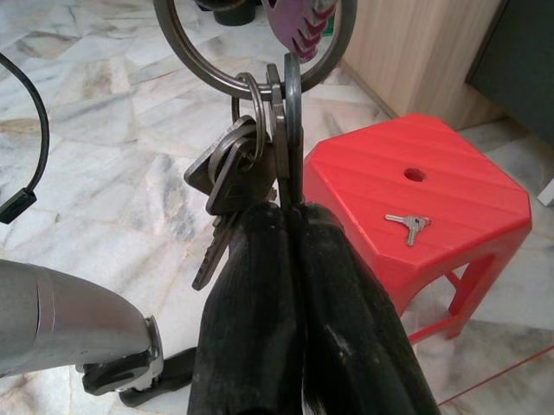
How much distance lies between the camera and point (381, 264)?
43.0 centimetres

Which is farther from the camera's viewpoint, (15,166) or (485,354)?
(15,166)

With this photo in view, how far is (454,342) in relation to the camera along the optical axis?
76.2 centimetres

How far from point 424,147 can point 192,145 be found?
2.733 ft

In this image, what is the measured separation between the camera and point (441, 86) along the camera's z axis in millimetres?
1012

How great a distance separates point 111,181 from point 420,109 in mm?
978

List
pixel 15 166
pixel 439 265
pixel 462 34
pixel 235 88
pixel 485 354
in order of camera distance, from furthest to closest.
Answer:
1. pixel 15 166
2. pixel 462 34
3. pixel 485 354
4. pixel 439 265
5. pixel 235 88

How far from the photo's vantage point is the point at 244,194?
97 mm

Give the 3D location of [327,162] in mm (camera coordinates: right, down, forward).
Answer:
(77, -59, 536)

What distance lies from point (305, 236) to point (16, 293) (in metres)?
0.278

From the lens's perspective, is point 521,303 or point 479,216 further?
point 521,303

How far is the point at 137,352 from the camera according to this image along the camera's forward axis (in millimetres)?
416

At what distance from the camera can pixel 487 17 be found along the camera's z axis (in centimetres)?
90.1

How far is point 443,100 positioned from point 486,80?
121 mm

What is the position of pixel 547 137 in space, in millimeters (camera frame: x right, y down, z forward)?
(652, -153, 841)

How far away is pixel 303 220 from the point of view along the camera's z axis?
0.255 feet

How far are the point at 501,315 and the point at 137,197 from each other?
3.313 feet

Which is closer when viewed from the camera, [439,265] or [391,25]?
[439,265]

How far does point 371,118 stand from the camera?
1241 millimetres

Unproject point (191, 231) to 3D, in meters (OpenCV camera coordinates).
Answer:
(-0.238, 0.082, 0.971)

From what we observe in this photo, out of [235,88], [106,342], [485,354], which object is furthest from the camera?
[485,354]

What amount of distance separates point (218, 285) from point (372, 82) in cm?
127.0

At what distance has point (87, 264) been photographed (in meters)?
0.904
